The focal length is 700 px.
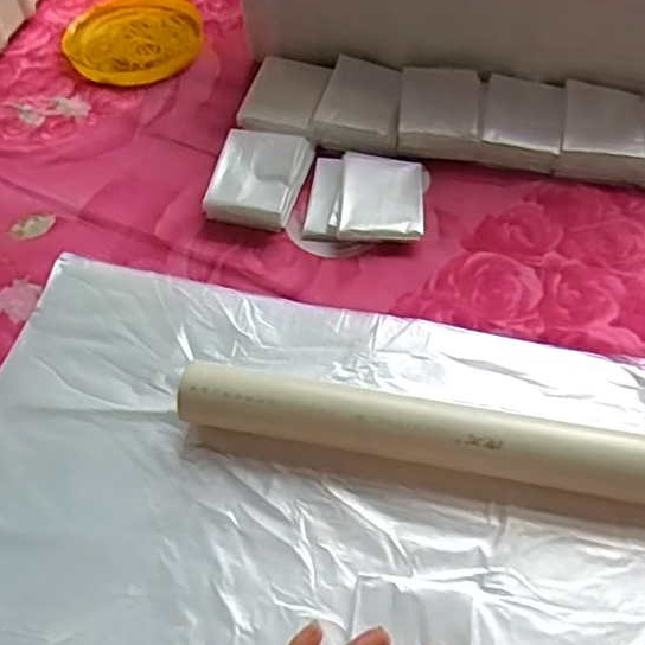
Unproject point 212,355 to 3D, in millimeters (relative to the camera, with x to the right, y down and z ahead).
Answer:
(-76, 23, 480)

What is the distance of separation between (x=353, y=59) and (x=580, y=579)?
0.442m

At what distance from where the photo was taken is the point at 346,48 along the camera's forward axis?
1.990 feet

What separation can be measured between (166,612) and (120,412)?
0.134 metres

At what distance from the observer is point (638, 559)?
0.382 metres

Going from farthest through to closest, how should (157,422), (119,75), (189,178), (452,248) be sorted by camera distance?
(119,75) > (189,178) > (452,248) > (157,422)

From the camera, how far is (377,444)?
1.321 ft

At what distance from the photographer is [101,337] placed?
488 millimetres

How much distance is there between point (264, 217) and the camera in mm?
535

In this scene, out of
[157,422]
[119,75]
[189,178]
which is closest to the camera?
[157,422]

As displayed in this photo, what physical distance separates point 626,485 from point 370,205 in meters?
0.265

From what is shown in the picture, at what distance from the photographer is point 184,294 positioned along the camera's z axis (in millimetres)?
507

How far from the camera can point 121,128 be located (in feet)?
2.026

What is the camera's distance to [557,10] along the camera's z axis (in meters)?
0.548

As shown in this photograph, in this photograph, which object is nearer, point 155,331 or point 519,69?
point 155,331

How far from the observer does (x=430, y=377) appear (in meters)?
0.456

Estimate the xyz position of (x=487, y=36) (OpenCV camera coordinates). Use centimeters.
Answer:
(13.6, -23.6, 57.9)

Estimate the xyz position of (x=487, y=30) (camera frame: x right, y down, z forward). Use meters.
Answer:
(0.135, -0.239, 0.574)

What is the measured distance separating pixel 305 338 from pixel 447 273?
0.381 feet

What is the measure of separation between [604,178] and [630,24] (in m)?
0.117

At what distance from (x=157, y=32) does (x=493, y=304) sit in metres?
0.437

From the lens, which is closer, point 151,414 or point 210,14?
point 151,414

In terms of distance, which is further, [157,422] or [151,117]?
[151,117]
